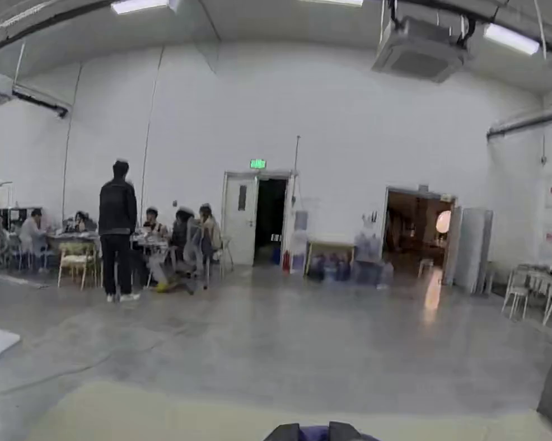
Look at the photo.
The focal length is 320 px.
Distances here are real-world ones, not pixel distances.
the spot at pixel 534,211 distance from the spot at pixel 532,45: 405 cm
camera-to-spot at pixel 508,394 distance: 187 cm
depth to the spot at pixel 145,357: 236 cm
sensor-to-spot at pixel 528,317 distance: 403 cm
